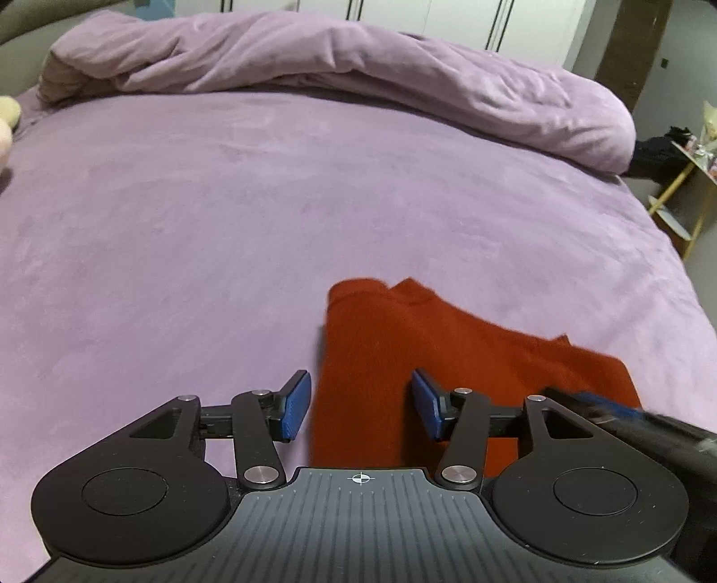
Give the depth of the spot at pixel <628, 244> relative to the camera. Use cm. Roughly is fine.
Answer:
Maybe 42 cm.
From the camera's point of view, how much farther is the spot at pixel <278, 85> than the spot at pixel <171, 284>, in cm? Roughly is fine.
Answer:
Close to 37 cm.
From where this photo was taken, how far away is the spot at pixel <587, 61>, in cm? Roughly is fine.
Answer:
228 cm or so.
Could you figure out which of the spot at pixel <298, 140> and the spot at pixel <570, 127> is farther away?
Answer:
Probably the spot at pixel <570, 127>.
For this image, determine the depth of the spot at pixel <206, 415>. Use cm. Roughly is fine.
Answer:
The depth is 9 cm.
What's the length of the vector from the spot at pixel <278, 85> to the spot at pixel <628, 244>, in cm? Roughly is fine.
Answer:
Straight line: 76 cm.
